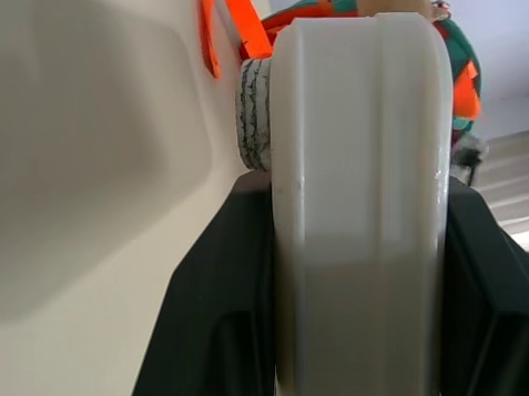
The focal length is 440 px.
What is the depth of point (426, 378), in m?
0.066
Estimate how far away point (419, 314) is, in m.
0.064
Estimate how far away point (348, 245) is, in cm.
6.5
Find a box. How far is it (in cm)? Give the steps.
Pixel: (358, 163)
Edge pixels: (273, 213), (446, 213)
Apparent size = 446 − 273 = 173 px
Physical size ≈ 2.6 cm
Depth = focal length × physical size / apparent size = 440 × 2.6 / 173 = 6.6 cm
